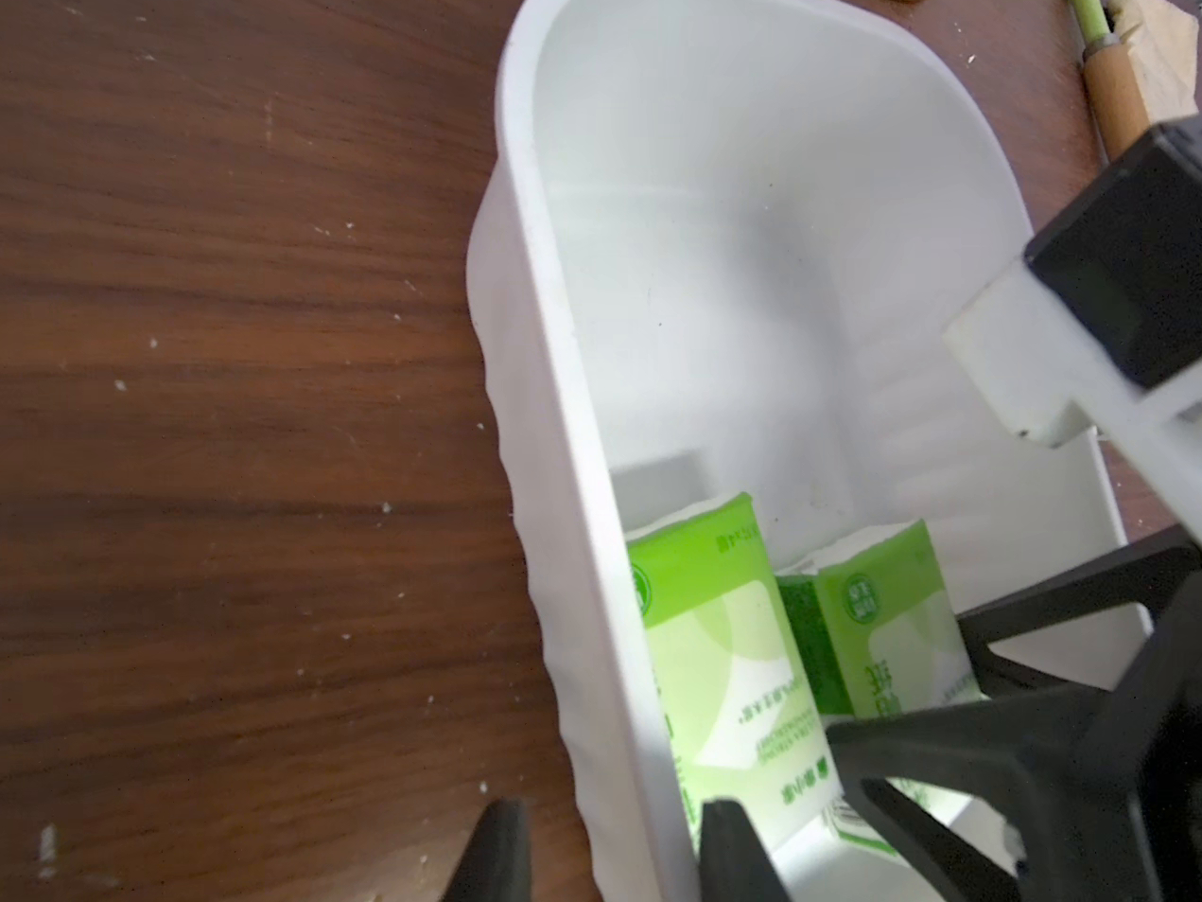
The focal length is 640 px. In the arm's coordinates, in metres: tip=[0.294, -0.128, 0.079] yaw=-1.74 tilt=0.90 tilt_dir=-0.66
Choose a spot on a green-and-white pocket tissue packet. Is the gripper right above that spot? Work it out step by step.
Green-and-white pocket tissue packet: at (891, 621)
Going straight down, the gripper lands at: (630, 812)
Offset right in the image: about 0.095 m
Offset up in the image: about 0.028 m
Image right, in the arm's axes = (cos(yaw), sin(yaw)) = (cos(-1.74), sin(-1.74)) = (-0.168, -0.986)
Image up, in the arm's axes = (-sin(yaw), cos(yaw)) = (0.986, -0.168)
Move = offset right * image right + offset up * image up = 0.095 * (-0.168, -0.986) + 0.028 * (0.986, -0.168) = (0.012, -0.098) m
Target = tip + move = (0.294, -0.128) + (0.012, -0.098) = (0.306, -0.226) m
Distance to move = sqrt(0.012^2 + (-0.098)^2) = 0.099 m
Lined up (within 0.02 m)? 0.099 >= 0.02, so no
